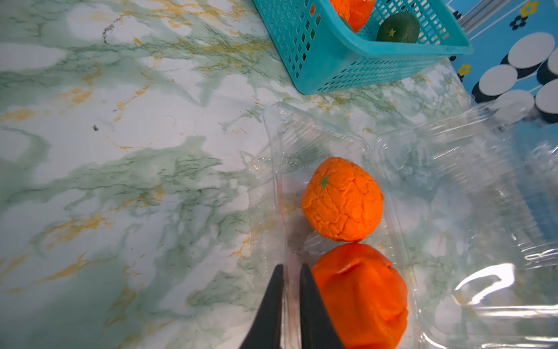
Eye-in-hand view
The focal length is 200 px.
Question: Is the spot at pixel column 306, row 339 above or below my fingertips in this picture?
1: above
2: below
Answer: 2: below

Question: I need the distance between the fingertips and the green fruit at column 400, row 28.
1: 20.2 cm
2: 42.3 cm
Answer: 2: 42.3 cm

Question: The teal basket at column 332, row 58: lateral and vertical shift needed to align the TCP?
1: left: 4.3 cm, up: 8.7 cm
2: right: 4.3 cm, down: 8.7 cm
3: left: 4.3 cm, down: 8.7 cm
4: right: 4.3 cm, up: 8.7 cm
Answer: 4: right: 4.3 cm, up: 8.7 cm

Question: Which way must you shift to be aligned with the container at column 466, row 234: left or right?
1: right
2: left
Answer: 1: right

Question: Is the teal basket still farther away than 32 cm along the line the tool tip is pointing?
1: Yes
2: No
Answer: 2: No

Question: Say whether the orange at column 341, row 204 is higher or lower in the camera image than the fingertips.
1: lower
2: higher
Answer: 2: higher

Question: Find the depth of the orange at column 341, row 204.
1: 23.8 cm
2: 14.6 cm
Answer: 2: 14.6 cm

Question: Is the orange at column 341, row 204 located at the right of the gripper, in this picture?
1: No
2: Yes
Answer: 2: Yes

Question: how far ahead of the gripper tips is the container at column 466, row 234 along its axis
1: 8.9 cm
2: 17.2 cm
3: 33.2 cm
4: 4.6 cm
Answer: 2: 17.2 cm

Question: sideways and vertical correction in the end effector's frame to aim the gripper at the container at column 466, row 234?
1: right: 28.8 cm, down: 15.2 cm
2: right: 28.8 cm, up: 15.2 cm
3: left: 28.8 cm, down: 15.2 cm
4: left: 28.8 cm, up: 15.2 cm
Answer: 1: right: 28.8 cm, down: 15.2 cm

